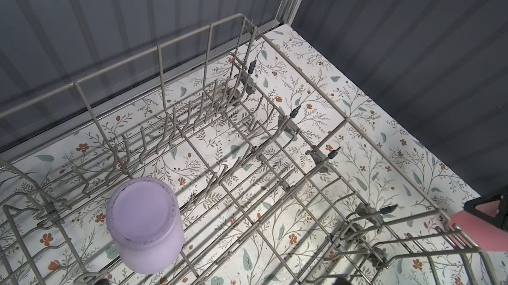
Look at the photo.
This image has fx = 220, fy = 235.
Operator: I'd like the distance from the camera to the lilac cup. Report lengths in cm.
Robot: 18.8
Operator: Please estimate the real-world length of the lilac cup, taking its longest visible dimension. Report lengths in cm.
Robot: 9.5
